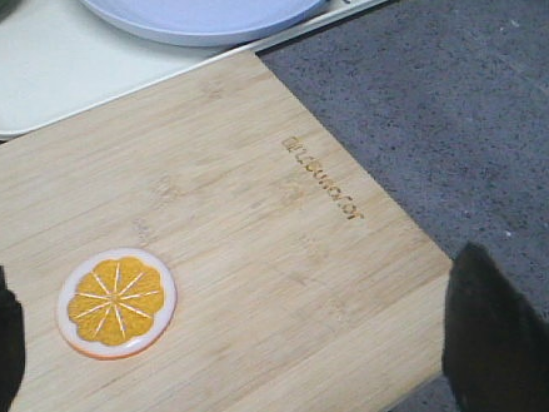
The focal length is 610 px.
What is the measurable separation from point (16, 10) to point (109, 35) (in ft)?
0.266

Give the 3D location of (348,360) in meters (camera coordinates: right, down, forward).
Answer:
(0.034, 0.072, 0.292)

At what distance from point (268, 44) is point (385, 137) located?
11.2 centimetres

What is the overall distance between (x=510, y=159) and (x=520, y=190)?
0.080ft

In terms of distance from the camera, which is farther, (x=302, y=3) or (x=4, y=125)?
(x=302, y=3)

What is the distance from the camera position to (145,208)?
339mm

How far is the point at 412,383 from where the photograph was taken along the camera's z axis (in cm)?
28.7

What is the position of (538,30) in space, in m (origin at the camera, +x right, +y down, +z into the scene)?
(0.194, -0.129, 0.460)

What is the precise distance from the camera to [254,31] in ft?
1.379

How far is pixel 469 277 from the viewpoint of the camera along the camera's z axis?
9.7 cm

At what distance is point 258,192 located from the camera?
34.9 centimetres

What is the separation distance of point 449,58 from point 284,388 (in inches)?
10.73

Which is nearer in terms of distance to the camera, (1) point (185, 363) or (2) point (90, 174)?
(1) point (185, 363)

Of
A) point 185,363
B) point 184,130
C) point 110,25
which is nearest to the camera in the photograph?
point 185,363

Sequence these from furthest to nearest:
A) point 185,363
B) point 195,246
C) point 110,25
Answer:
point 110,25 → point 195,246 → point 185,363

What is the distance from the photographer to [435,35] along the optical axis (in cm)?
45.5

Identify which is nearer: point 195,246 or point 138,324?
point 138,324

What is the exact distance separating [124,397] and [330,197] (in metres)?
0.151

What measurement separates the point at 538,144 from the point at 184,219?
22.5cm

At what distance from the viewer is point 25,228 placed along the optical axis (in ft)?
1.074

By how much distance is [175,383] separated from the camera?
28.2 centimetres

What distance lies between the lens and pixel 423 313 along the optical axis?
0.307 metres

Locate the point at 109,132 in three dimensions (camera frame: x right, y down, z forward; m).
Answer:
(-0.102, -0.045, 0.373)
